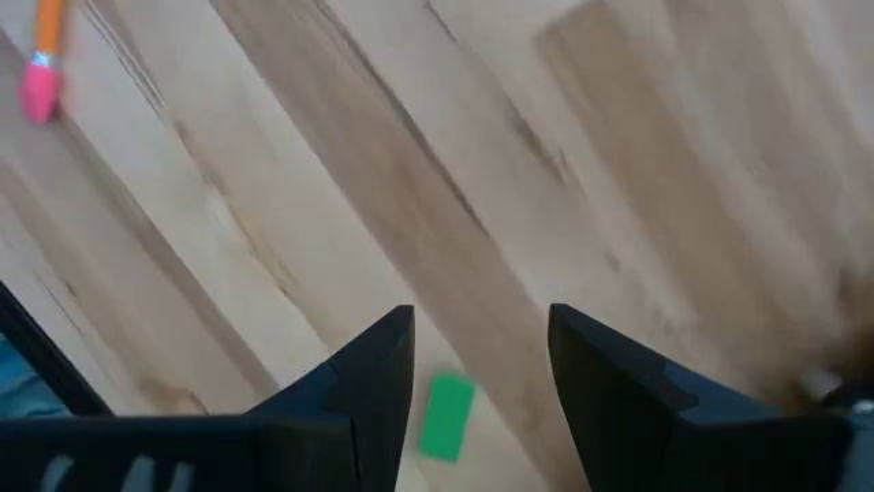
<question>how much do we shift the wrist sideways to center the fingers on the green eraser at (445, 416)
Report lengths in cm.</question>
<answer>1.1 to the left</answer>
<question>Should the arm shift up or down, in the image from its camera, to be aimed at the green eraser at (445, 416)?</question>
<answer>down</answer>
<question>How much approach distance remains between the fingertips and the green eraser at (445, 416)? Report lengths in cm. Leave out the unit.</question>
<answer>7.5</answer>
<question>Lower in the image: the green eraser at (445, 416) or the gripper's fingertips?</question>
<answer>the green eraser at (445, 416)</answer>
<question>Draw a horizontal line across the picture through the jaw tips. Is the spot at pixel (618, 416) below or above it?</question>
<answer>below</answer>
